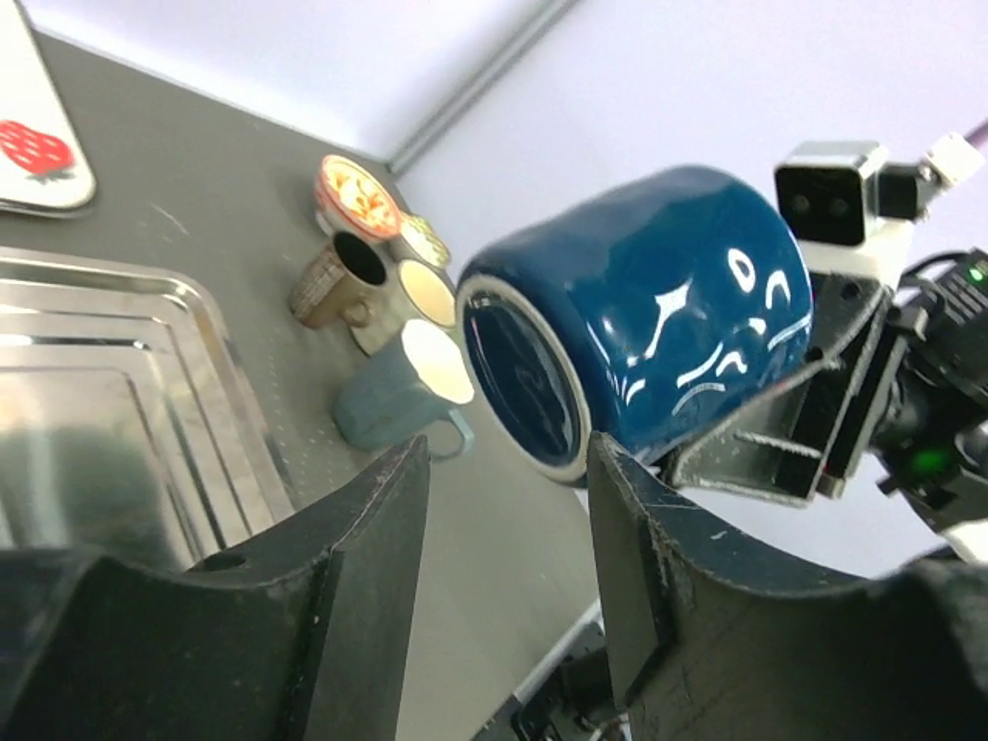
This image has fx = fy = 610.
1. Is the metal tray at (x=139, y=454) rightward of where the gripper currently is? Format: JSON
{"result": false}
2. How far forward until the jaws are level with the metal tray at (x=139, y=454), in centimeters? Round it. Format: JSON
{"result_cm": 13}
